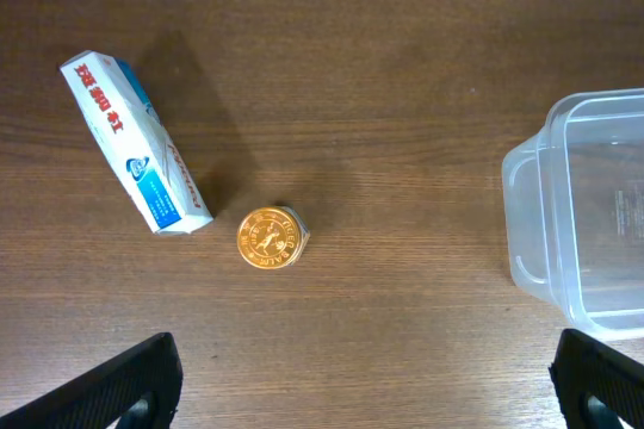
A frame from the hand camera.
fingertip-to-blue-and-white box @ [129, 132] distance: 23 cm
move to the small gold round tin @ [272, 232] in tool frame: 6 cm left / 4 cm down / 14 cm forward
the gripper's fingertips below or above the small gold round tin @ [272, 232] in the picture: below
